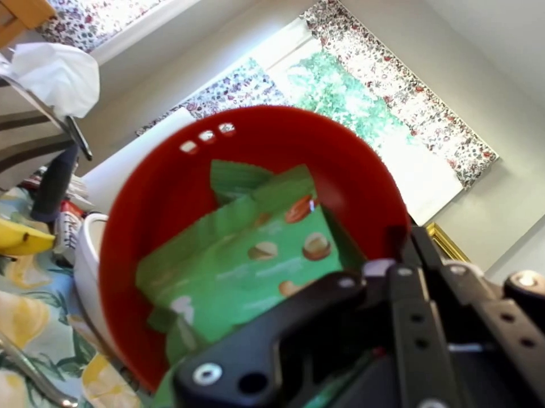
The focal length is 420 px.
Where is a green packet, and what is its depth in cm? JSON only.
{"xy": [252, 254], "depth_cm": 15.4}
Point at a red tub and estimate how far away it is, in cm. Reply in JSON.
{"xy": [286, 141], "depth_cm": 18.4}
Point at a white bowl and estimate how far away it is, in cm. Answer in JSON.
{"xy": [87, 272], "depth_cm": 48.5}
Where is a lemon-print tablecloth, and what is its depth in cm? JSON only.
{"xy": [8, 306], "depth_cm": 37.9}
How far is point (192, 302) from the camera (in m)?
0.147
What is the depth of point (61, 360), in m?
0.415
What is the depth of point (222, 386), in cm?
8.3
